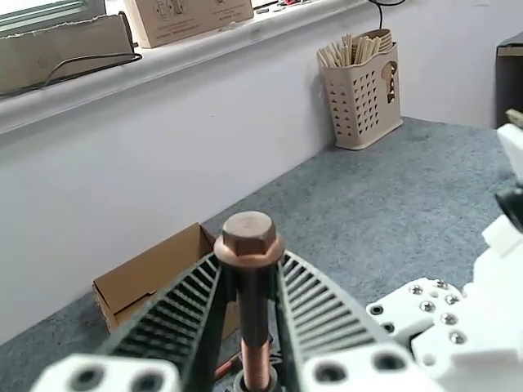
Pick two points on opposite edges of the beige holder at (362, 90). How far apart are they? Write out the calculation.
Actual span ≈ 14.3 cm
Opposite edges: (329, 106), (399, 92)
Span in the image = √((399 - 329)² + (106 - 92)²) = 71 px
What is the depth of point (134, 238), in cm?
54.7
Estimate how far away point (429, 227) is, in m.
0.476
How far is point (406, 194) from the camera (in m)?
0.548
